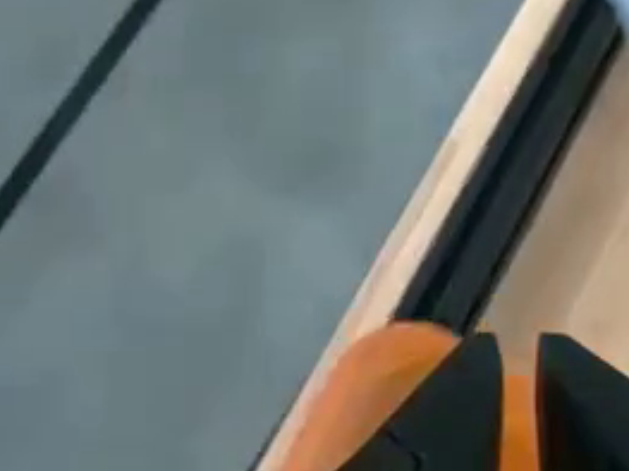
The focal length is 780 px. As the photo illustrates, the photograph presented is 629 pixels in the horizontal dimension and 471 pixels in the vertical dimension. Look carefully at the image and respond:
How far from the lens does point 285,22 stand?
1554 mm

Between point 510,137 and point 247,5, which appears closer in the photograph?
point 510,137

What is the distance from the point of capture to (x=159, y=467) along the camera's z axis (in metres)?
1.292

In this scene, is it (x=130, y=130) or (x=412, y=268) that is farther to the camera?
(x=130, y=130)

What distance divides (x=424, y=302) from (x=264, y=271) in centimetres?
112.4

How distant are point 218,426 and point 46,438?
0.327 metres

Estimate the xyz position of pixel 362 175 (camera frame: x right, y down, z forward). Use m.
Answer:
(0.085, -0.103, 1.338)

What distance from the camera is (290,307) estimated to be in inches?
51.29

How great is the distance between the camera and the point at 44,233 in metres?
1.601

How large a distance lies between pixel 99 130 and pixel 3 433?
0.601m

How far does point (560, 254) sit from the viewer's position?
0.770 ft

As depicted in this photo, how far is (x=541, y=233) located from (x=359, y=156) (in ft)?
3.686

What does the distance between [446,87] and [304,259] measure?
0.384 metres

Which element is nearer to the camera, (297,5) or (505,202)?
(505,202)

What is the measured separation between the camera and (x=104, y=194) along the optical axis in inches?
62.07

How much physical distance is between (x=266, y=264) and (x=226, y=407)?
0.245 meters

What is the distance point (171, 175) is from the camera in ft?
5.003

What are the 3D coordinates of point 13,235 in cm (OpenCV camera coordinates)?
(-57.4, 0.0, 163.6)

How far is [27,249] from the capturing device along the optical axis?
63.07 inches

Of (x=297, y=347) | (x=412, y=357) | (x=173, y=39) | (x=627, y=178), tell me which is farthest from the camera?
(x=173, y=39)

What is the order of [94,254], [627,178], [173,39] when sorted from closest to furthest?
[627,178]
[94,254]
[173,39]

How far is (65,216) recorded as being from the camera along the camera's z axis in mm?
1595

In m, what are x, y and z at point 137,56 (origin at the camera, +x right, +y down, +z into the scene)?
(-0.356, -0.372, 1.695)
